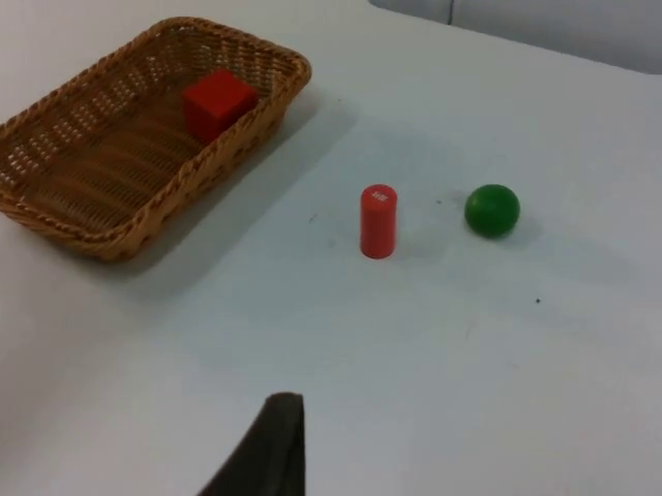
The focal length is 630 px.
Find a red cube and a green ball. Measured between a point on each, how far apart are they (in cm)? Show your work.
Red cube: at (219, 98), depth: about 57.0 cm
Green ball: at (492, 206), depth: about 50.7 cm
Gap across the image: about 25.2 cm
Depth gap = 57.0 - 50.7 = 6.3 cm
Distance = sqrt(gap across the image^2 + depth gap^2) = sqrt(25.2^2 + 6.3^2) = 26.0 cm
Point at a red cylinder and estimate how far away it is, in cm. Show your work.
Location: (380, 196)
Opposite edges: (361, 221), (396, 222)
Size in pixels = sqrt((396 - 361)^2 + (222 - 221)^2) = 35 px
Actual size: about 2.7 cm
Depth = focal length * actual size / size in pixels = 630 * 2.7 / 35 = 48.6 cm
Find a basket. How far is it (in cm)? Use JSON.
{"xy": [101, 162], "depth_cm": 59.9}
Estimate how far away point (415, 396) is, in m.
0.436
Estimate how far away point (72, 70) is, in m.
0.734
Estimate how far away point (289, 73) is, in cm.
62.2
